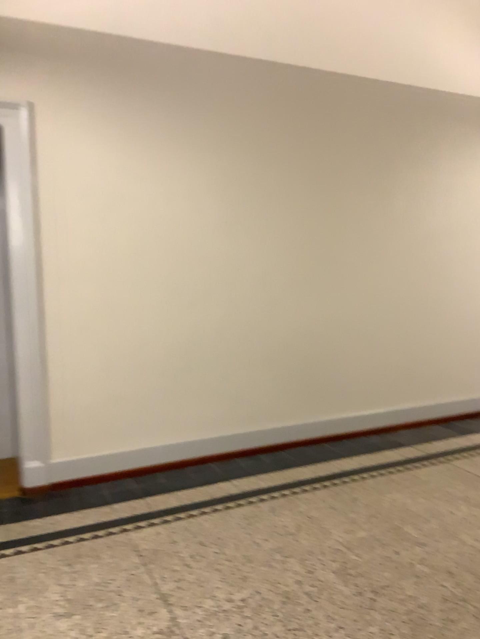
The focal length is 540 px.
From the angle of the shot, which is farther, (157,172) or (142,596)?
(157,172)

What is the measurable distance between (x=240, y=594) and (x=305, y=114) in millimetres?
3412

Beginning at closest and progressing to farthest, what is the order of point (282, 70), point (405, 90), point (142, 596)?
1. point (142, 596)
2. point (282, 70)
3. point (405, 90)

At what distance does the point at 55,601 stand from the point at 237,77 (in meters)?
3.51

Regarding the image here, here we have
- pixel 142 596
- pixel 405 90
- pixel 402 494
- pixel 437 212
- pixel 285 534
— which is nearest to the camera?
pixel 142 596

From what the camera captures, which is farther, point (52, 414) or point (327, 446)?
point (327, 446)

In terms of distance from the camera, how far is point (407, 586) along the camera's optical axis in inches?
97.6

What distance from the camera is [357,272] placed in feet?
15.0

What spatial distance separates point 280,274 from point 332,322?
2.13ft

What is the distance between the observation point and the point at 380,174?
4586mm

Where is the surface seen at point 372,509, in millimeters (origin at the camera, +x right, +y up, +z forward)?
(797, -1162, 3242)

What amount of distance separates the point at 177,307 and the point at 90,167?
1120 mm

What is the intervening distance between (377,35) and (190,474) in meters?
3.78

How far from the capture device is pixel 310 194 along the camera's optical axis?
14.1 ft

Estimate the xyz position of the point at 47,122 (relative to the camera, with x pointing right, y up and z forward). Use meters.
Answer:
(-1.23, 1.24, 3.39)

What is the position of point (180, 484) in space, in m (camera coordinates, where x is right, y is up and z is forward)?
(-0.41, -1.13, 3.62)

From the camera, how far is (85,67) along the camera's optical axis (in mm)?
3479

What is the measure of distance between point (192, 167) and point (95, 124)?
72cm

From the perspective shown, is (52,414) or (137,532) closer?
(137,532)

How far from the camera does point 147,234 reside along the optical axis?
3.75 meters

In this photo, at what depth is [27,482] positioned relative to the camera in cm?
350

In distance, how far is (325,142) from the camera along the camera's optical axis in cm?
432

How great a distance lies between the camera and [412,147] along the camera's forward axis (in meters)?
4.72
